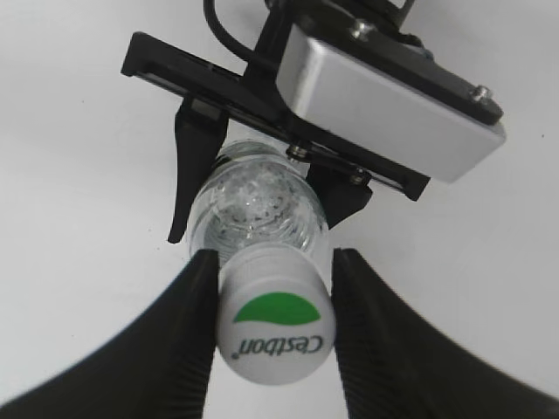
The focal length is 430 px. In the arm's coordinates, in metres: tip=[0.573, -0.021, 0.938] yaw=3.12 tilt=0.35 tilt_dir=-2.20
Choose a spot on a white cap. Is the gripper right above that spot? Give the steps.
White cap: at (276, 327)
Spot straight below the gripper: (277, 283)
Gap right in the image: about -0.005 m
Gap up in the image: about -0.003 m
Image right, in the arm's axes = (cos(yaw), sin(yaw)) = (cos(3.12), sin(3.12)) = (-1.000, 0.022)
Image up, in the arm's axes = (-sin(yaw), cos(yaw)) = (-0.022, -1.000)
Move = gap right * image right + gap up * image up = -0.005 * (-1.000, 0.022) + (-0.003) * (-0.022, -1.000) = (0.005, 0.003) m
Goal = tip + move = (0.573, -0.021) + (0.005, 0.003) = (0.578, -0.018) m
Length of the move = sqrt(0.005^2 + 0.003^2) = 0.006 m
Lined up (within 0.02 m)? 0.006 < 0.02, so yes
